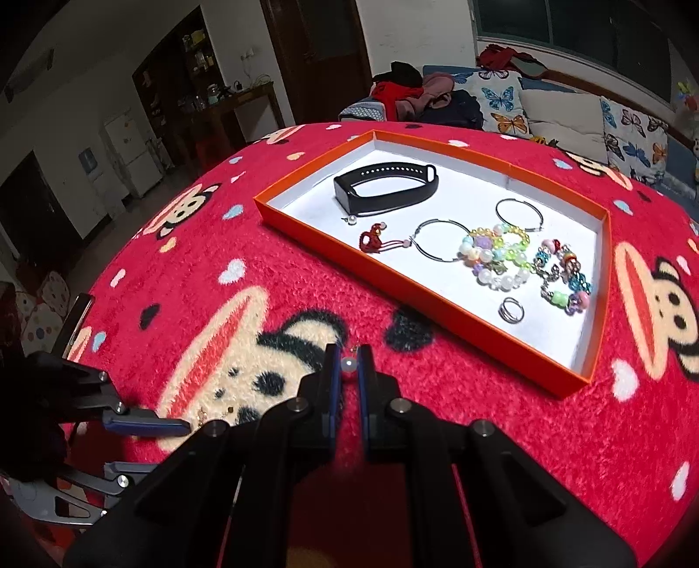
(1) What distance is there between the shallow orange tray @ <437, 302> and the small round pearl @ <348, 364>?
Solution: I'd say 0.058 meters.
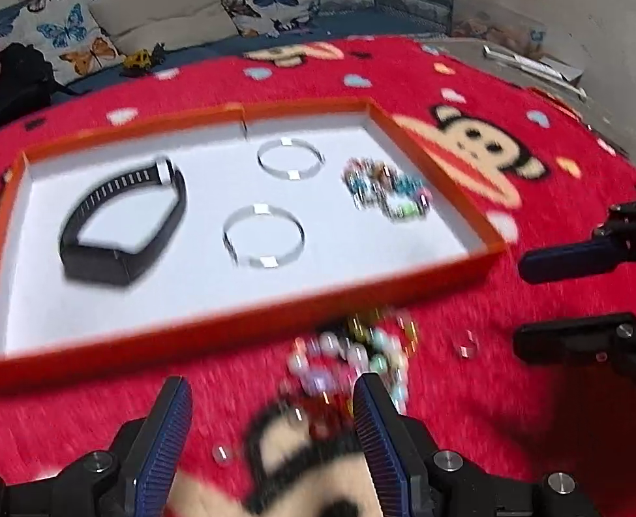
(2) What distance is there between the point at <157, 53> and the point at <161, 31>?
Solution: I'd say 0.192 meters.
